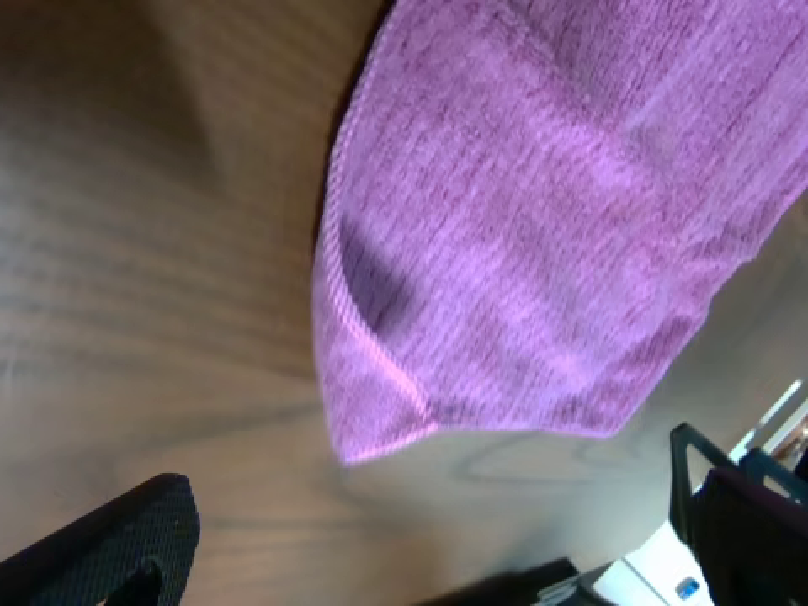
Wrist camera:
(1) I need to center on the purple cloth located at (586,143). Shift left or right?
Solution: right
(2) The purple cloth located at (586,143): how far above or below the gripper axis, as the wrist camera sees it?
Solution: 0.037 m up
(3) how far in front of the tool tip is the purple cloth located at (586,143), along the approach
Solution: about 0.132 m
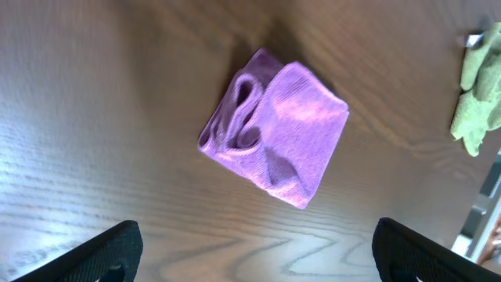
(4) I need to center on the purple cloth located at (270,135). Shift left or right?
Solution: right
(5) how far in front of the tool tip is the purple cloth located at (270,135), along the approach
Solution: about 0.135 m
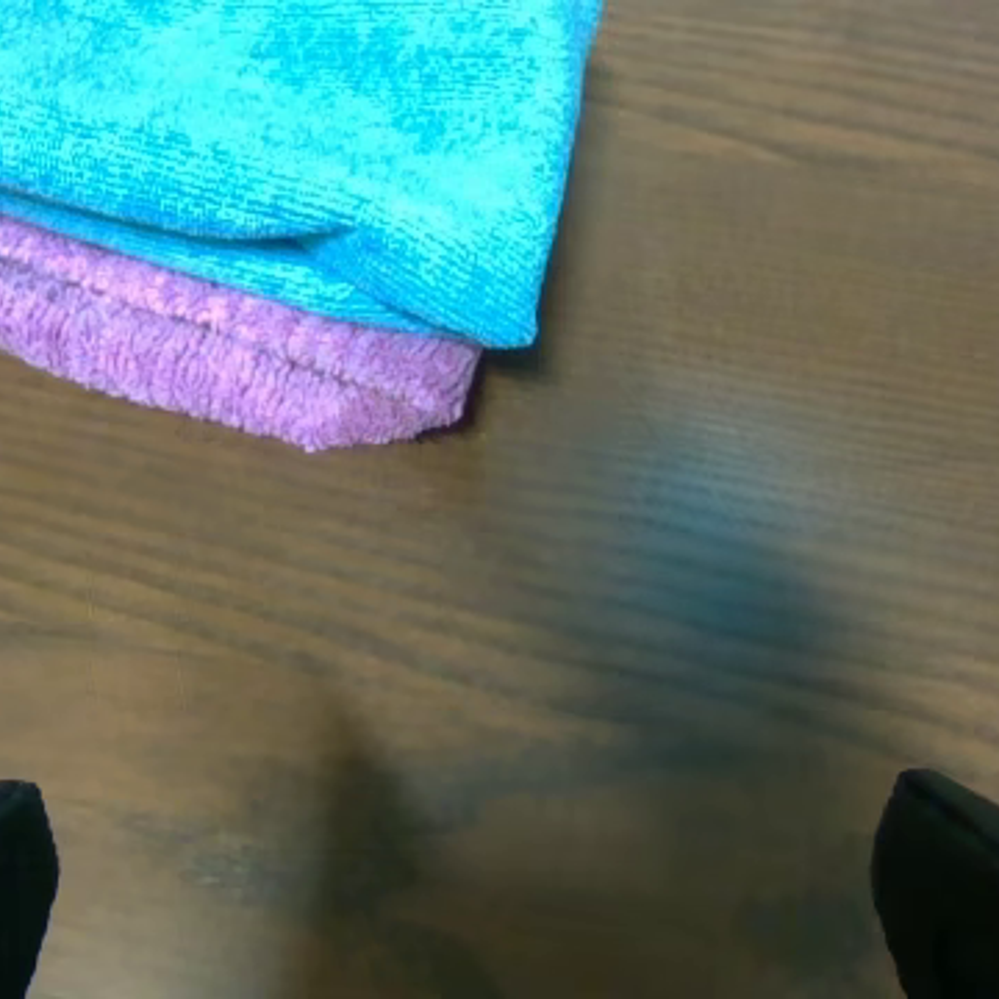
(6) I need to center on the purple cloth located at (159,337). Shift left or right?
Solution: left
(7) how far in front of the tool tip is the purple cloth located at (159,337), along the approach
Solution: about 0.140 m
